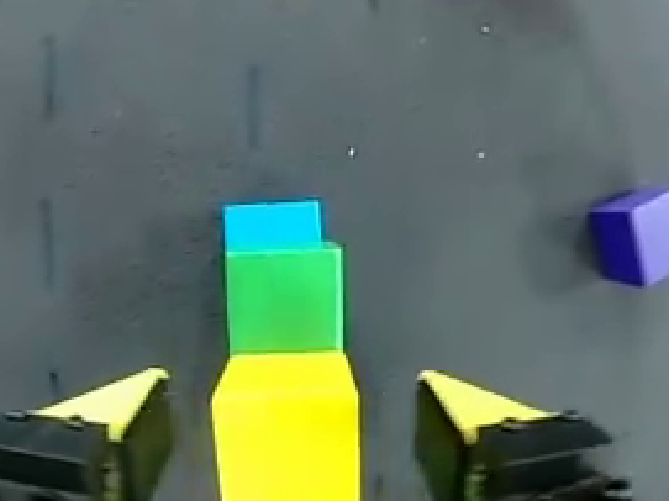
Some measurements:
spatial distance the green cube at (285, 297) to the blue cube at (272, 228): 33 millimetres.
spatial distance the top yellow cube at (290, 433) to the spot at pixel (460, 33): 159 millimetres.
spatial distance the spot at pixel (480, 245) to the spot at pixel (119, 82): 152 millimetres.
spatial distance the spot at pixel (393, 373) to the spot at pixel (396, 257): 45 millimetres.
spatial distance the spot at pixel (87, 33) to the spot at pixel (112, 72): 21 millimetres.
